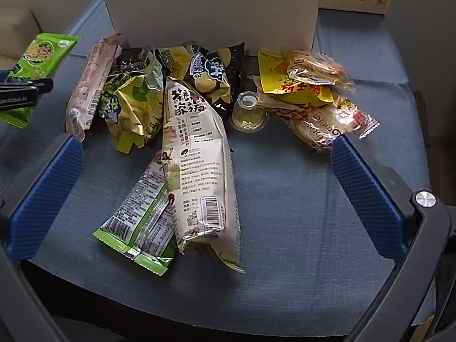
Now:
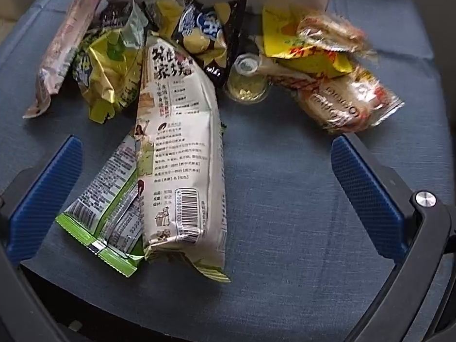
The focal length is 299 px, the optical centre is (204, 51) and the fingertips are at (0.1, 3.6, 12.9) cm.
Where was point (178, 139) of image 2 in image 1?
[198, 161]
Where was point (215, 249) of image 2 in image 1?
[232, 244]
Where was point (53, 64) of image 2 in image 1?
[83, 104]
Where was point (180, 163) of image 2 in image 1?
[202, 178]
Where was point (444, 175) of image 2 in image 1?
[420, 183]
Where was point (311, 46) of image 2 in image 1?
[299, 83]
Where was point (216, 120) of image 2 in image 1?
[226, 145]
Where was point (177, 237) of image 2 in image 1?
[205, 232]
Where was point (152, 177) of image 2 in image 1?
[180, 190]
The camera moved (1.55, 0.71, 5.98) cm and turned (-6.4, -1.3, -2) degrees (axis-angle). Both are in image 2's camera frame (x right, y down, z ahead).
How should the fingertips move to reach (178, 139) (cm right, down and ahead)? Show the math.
Same point in image 1: (198, 161)
Lens distortion: small
With the camera's turn undone = (198, 161) rotated by (6.4, 1.3, 2) degrees = (202, 124)
Disparity in x = 202 - 178 = 24 px
Pixels from centre = 202 - 204 = -2 px
Depth = (focal length · move right - pixels from centre · move ahead) / disparity = (299 · 1.55 - (-2) · 5.98) / 24 = (463.45 - (-11.96)) / 24 = 475.41 / 24 = 19.8 cm
Right of the camera ≈ -1.8 cm
Down from the camera ≈ 6.0 cm
From the fingertips = (right, down, depth) - fingertips = (-1.8, 6.0, 19.8) - (0.1, 3.6, 12.9) = (-1.9, 2.4, 6.9) cm
Would closing now pinch that exact spot? no
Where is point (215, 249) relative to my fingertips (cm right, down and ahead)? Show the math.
Same point in image 1: (232, 244)
Lens distortion: too large to triangulate
Depth by eye ≈ 15.5 cm
Right of the camera ≈ 0.7 cm
Down from the camera ≈ 12.2 cm
From the fingertips = (right, down, depth) - fingertips = (0.7, 12.2, 15.5) - (0.1, 3.6, 12.9) = (0.6, 8.6, 2.6) cm
Would closing now pinch that exact spot? no
